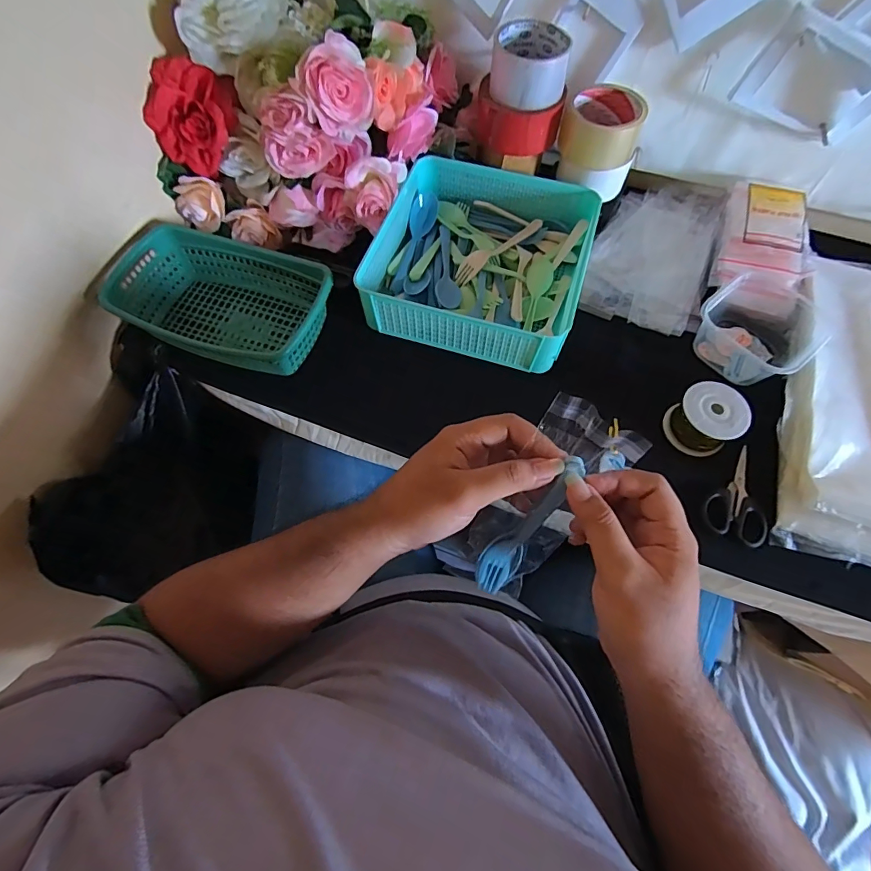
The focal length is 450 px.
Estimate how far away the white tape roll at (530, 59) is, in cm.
51.5
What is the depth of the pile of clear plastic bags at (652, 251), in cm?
60.6
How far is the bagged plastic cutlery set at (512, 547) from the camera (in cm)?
32.4
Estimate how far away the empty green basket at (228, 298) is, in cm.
54.6
